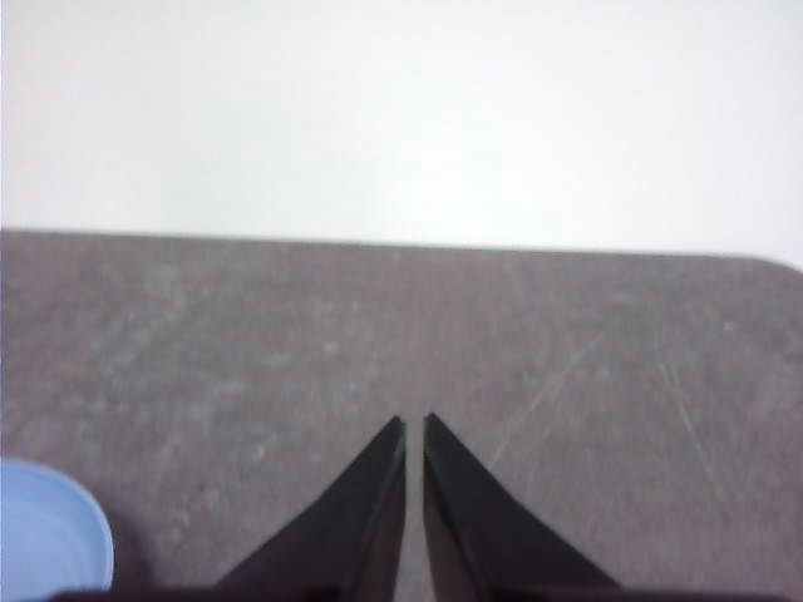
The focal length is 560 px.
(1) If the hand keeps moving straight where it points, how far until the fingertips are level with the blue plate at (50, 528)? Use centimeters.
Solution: around 11.6 cm
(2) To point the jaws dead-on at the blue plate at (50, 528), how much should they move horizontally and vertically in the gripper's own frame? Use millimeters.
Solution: left 179 mm; down 135 mm
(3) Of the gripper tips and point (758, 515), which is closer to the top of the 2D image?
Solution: the gripper tips
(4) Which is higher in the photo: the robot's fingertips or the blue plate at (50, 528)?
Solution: the robot's fingertips
